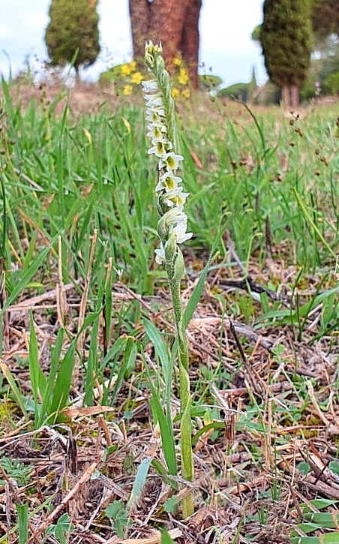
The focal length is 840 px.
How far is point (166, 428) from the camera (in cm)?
39.1
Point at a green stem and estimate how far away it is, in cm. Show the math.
Location: (182, 398)
Endpoints: (169, 275), (189, 513)
Size in pixels = sqrt((189 - 169)^2 + (513 - 275)^2) = 239 px
Actual size ≈ 11.0 cm
Depth = focal length * actual size / size in pixels = 840 * 11.0 / 239 = 38.7 cm
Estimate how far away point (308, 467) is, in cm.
43.5
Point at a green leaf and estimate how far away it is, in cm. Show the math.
Location: (139, 483)
Endpoints: (129, 511), (148, 457)
Size in pixels = sqrt((148 - 129)^2 + (511 - 457)^2) = 57 px
Actual size ≈ 2.6 cm
Depth = focal length * actual size / size in pixels = 840 * 2.6 / 57 = 38.3 cm
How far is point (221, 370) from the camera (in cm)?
55.3
